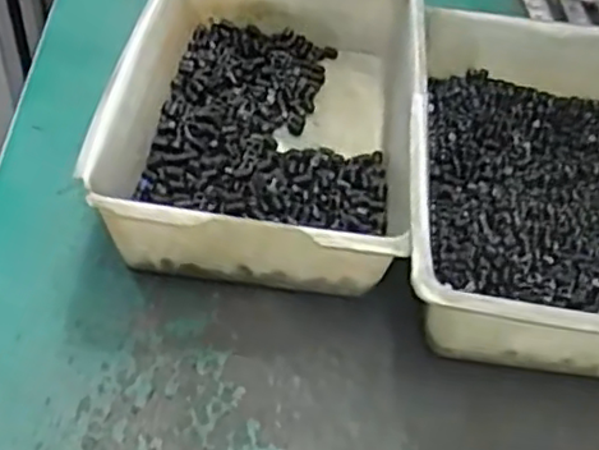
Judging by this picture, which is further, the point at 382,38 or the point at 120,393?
the point at 382,38

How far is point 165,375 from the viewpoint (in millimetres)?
317

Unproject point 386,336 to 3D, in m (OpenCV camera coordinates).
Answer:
(0.037, 0.047, 0.330)

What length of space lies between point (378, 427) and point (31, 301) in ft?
0.510

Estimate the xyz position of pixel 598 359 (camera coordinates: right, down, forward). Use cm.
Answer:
(11.7, 5.3, 30.0)

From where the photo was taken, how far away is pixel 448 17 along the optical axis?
409mm

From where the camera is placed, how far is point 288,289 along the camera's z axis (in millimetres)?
343

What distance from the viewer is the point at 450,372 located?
319 millimetres

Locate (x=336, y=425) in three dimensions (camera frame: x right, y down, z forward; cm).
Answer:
(1.5, 7.8, 30.5)

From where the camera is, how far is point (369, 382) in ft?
1.042

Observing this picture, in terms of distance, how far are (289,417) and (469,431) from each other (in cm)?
7.0

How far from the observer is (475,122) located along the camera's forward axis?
1.317ft

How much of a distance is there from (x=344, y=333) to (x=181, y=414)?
0.244ft

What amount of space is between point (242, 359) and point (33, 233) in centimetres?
11.9

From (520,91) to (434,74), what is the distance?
0.156ft

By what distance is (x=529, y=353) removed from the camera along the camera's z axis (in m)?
0.306

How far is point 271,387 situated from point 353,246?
0.218 feet

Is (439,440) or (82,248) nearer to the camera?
(439,440)

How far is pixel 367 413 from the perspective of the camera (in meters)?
0.309

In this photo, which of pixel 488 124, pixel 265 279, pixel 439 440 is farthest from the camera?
pixel 488 124

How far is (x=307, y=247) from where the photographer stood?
309 millimetres

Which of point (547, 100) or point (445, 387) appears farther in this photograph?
point (547, 100)

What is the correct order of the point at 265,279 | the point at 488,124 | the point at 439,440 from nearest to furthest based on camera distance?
the point at 439,440 → the point at 265,279 → the point at 488,124
